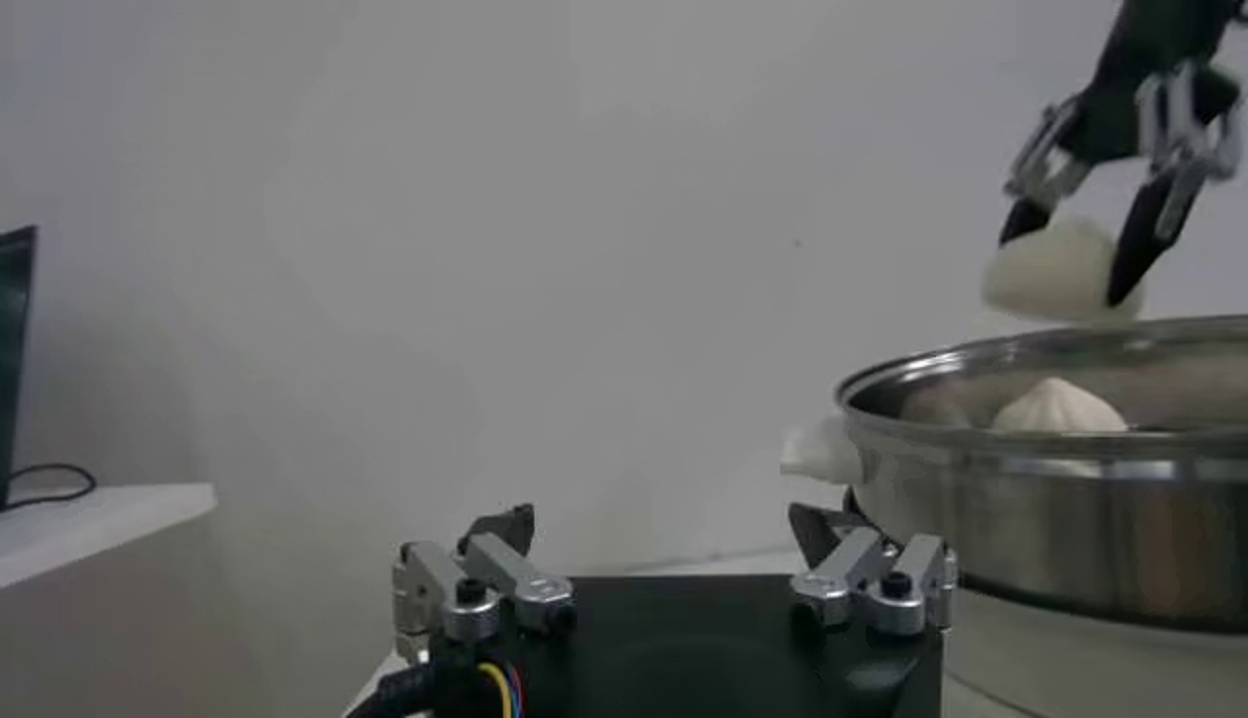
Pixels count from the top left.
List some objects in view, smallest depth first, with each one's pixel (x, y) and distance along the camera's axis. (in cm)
- stainless steel steamer pot: [1151, 523], 22.7 cm
- black monitor: [18, 246], 59.8 cm

